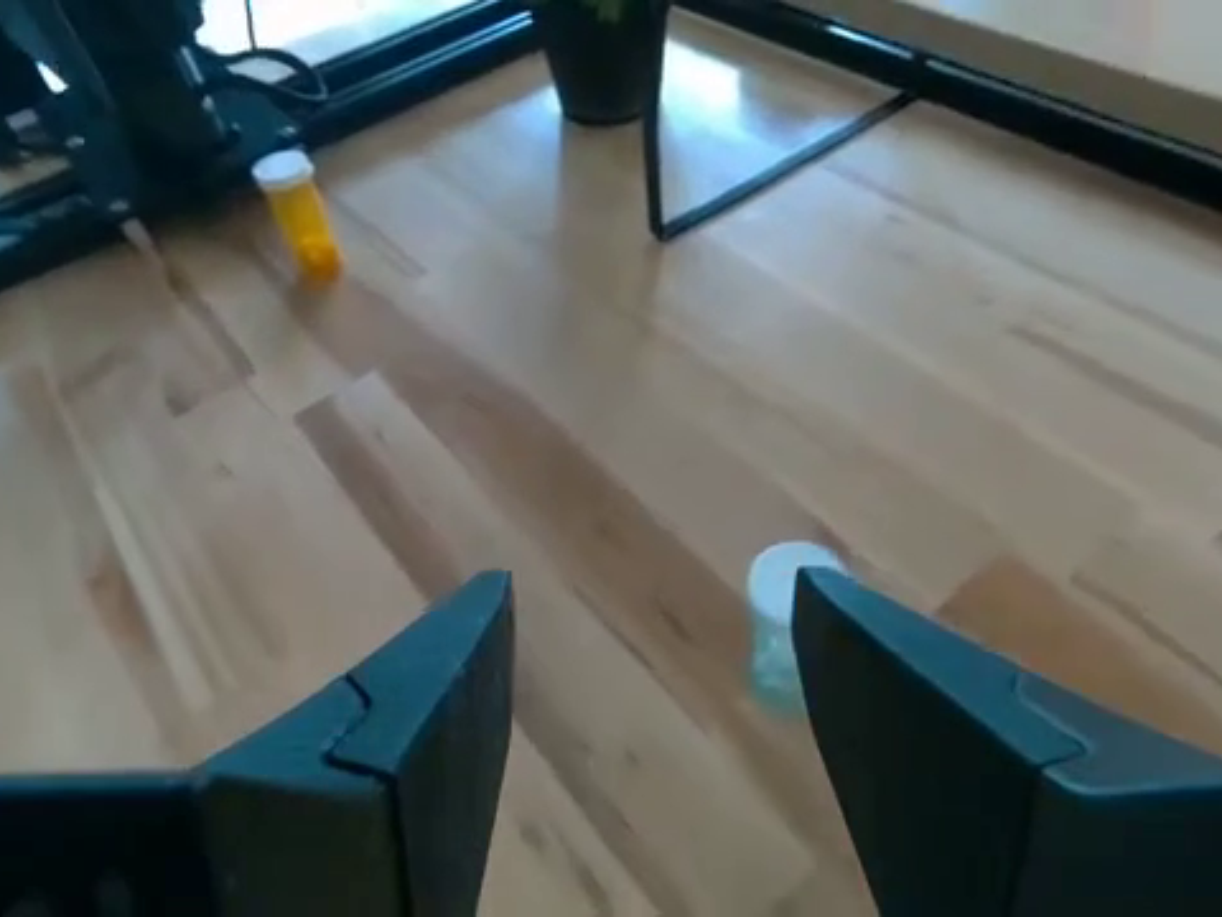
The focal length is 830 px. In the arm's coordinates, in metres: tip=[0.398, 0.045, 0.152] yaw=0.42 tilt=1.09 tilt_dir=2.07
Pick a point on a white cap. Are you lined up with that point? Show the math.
White cap: pixel (767, 584)
Where the gripper would land if lowered vertically: (716, 909)
Offset right in the picture ≈ 0.023 m
Offset up in the picture ≈ 0.065 m
Picture right, in the arm's axes = (cos(yaw), sin(yaw)) = (cos(0.42), sin(0.42)) = (0.913, 0.408)
Picture up, in the arm's axes = (-sin(yaw), cos(yaw)) = (-0.408, 0.913)
Move = offset right × picture right + offset up × picture up = 0.023 × (0.913, 0.408) + 0.065 × (-0.408, 0.913) = (-0.006, 0.069) m
New position = tip + move = (0.398, 0.045) + (-0.006, 0.069) = (0.392, 0.114) m
Distance to move = √((-0.006)² + 0.069²) = 0.069 m
Lined up (within 0.02 m)? 0.069 ≥ 0.02, so no
